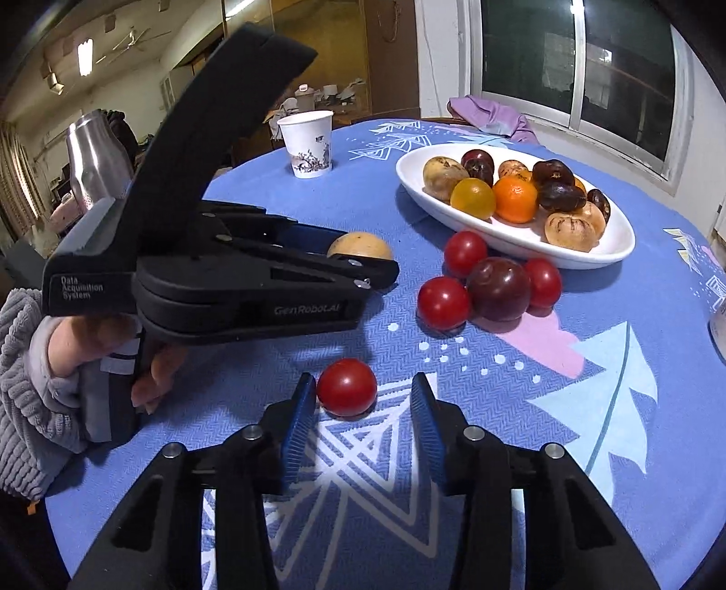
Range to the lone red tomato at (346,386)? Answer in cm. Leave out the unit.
11.7

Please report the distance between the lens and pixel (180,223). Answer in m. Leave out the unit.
0.066

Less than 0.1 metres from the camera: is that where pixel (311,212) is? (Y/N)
N

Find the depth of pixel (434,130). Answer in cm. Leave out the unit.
47.3

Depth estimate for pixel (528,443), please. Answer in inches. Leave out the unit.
4.3

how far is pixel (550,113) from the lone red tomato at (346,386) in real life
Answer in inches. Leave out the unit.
60.8

